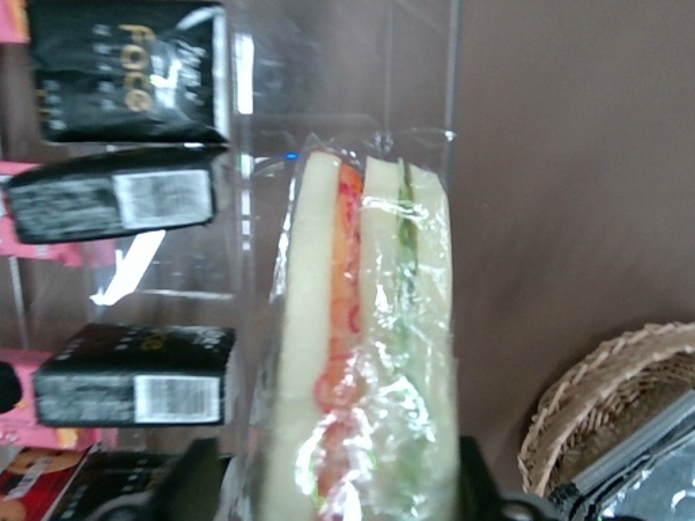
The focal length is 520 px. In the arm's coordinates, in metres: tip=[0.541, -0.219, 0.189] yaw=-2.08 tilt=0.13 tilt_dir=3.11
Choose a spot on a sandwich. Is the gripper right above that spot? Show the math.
Sandwich: at (363, 393)
Where the gripper would land: (338, 451)
Gap right in the image ≈ 0.007 m
Gap up in the image ≈ 0.028 m
Image right, in the arm's axes = (cos(yaw), sin(yaw)) = (cos(-2.08), sin(-2.08)) = (-0.487, -0.873)
Image up, in the arm's axes = (-sin(yaw), cos(yaw)) = (0.873, -0.487)
Move = gap right × image right + gap up × image up = 0.007 × (-0.487, -0.873) + 0.028 × (0.873, -0.487) = (0.021, -0.020) m
Target = tip + move = (0.541, -0.219) + (0.021, -0.020) = (0.562, -0.239) m
Length of the move = √(0.021² + (-0.020)²) = 0.029 m
Lined up (within 0.02 m)? 0.029 ≥ 0.02, so no
